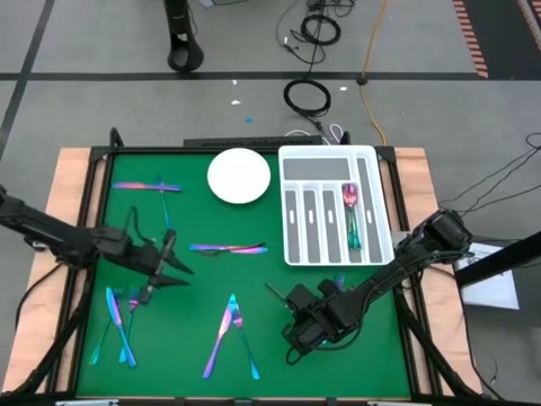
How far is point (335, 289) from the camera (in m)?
0.90
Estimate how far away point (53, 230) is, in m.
0.77
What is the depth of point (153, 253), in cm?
77.5
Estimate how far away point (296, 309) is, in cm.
84.3
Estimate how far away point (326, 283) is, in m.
0.90
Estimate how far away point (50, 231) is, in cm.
76.3
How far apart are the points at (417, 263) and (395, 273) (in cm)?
4.4
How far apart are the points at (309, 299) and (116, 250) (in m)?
0.45
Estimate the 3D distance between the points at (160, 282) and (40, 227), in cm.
27.8
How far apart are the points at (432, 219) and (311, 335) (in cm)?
32.9
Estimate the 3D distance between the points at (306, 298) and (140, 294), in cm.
38.2
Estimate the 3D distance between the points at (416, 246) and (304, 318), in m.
0.34
